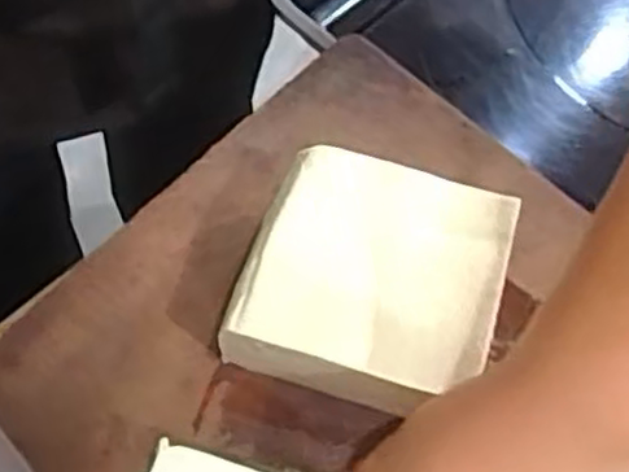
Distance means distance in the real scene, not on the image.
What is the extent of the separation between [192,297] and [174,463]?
108 millimetres

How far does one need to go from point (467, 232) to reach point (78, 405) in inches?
8.18

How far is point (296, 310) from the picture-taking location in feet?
1.365

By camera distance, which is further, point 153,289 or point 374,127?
point 374,127

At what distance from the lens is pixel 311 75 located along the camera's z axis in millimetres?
546

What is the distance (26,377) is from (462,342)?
8.44 inches

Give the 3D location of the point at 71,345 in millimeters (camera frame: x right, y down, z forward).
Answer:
(-123, 56, 461)

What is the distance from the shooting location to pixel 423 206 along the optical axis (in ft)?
1.467

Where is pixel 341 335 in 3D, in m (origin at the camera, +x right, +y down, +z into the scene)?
(0.012, 0.045, 0.413)

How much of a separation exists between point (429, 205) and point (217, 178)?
0.420 feet

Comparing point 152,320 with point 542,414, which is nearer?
point 542,414

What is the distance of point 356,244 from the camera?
0.431 m

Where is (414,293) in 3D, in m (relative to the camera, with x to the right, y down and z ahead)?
(0.045, 0.026, 0.423)

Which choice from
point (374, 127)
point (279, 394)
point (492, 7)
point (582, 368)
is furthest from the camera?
point (492, 7)

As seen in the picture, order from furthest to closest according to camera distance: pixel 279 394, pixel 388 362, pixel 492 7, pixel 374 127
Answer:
pixel 492 7, pixel 374 127, pixel 279 394, pixel 388 362

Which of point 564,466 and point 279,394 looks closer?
point 564,466

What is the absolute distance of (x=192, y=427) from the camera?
45.3cm

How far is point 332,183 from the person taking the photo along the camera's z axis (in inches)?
17.56

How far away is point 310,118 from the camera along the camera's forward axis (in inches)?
20.97

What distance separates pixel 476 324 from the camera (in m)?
0.422

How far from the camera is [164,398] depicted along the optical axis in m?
0.456

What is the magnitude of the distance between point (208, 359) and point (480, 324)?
0.459 ft

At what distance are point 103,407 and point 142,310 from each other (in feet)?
0.177
